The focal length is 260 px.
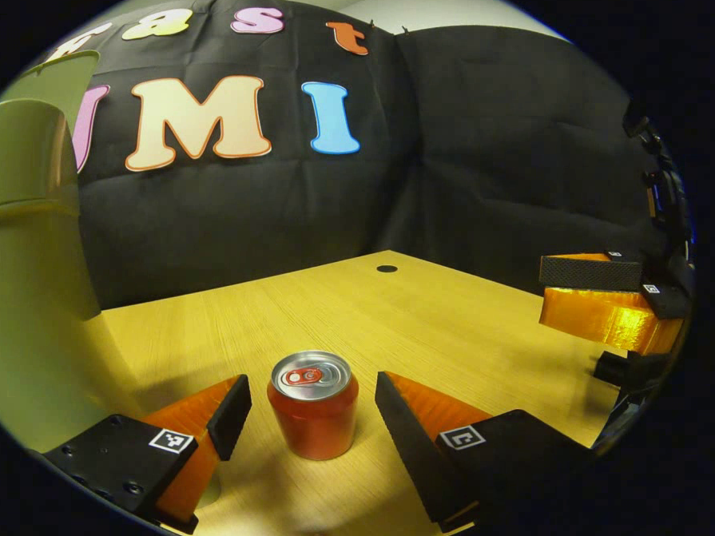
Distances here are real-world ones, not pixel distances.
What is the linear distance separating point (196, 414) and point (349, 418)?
0.090m

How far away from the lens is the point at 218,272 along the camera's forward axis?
53.6 cm

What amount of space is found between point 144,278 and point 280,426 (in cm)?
52.1

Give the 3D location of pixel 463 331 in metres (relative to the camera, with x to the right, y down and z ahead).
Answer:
(0.168, 0.108, 0.362)

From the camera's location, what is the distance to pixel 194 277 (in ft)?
1.642

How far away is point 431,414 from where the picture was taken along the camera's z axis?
9.5 centimetres

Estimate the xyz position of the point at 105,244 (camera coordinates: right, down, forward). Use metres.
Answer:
(-0.522, -0.060, 0.339)

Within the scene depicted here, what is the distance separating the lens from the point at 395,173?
79.6 cm

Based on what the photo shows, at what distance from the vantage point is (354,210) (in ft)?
2.417

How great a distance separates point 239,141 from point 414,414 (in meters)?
0.630

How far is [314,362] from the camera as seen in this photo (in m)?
0.137

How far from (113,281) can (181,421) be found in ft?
1.807

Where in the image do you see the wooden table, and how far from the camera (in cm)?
(442, 311), 43.5 cm

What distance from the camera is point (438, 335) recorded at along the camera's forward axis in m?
0.355

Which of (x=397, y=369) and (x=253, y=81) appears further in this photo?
(x=253, y=81)

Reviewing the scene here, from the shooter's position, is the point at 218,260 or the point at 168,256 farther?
the point at 218,260

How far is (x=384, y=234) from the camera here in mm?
841
